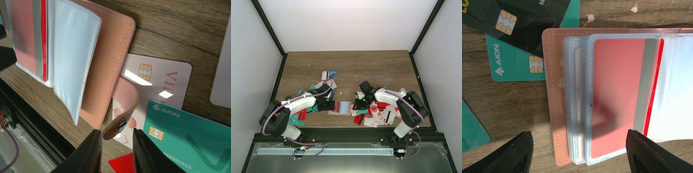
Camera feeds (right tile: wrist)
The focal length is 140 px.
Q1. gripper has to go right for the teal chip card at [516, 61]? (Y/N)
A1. N.

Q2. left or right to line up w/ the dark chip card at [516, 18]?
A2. Left, no doubt.

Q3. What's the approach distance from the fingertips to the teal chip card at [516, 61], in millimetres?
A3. 14 mm more.

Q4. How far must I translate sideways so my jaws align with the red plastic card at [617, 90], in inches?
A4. Should be 1.0 in to the right.

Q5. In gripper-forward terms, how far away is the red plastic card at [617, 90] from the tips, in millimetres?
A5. 13 mm in the pointing direction.

